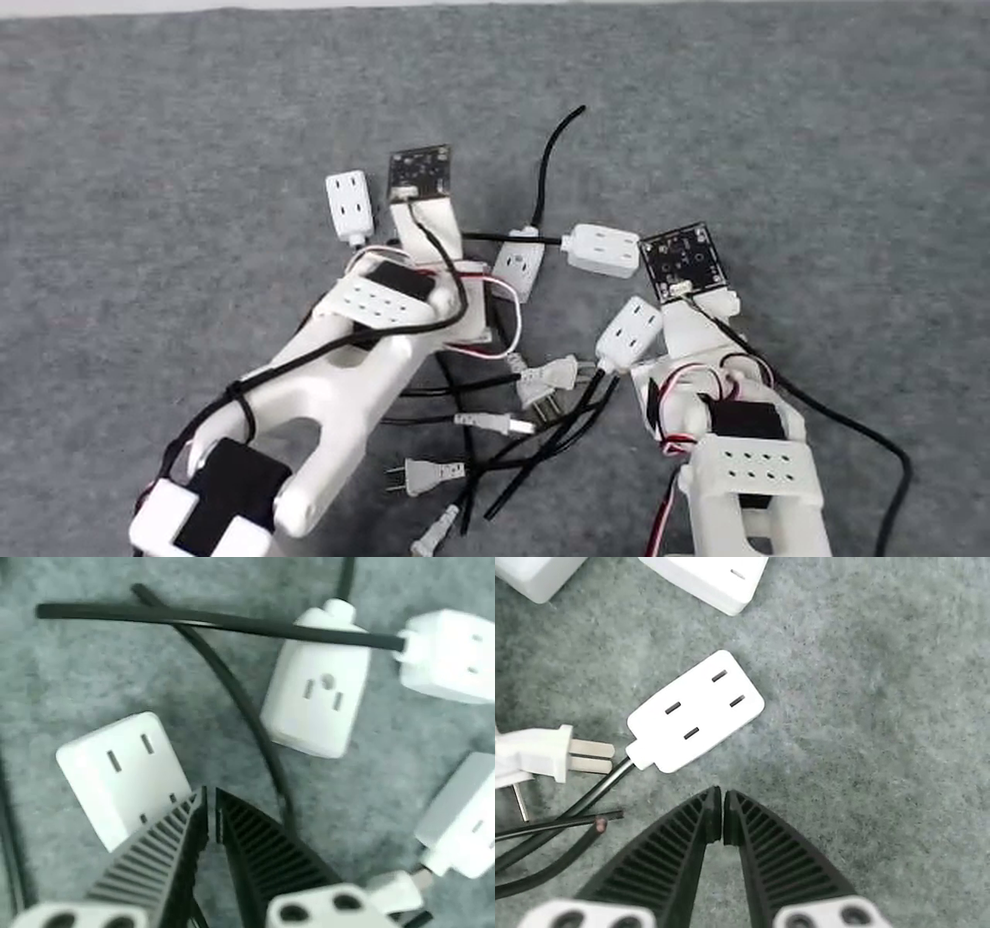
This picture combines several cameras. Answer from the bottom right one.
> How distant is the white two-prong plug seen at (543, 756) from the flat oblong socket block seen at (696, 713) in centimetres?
Looks like 5.8 centimetres.
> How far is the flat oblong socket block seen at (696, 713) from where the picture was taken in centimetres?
14.0 centimetres.
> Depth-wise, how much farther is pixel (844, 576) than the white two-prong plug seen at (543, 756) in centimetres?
Just about 4.4 centimetres.
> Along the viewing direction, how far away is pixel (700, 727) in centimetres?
14.0 centimetres, roughly.
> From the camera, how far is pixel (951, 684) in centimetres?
The camera is 17.5 centimetres from pixel (951, 684).
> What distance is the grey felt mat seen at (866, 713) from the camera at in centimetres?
Close to 16.8 centimetres.
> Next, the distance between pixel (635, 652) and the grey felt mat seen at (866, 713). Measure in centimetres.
Estimated: 11.0 centimetres.
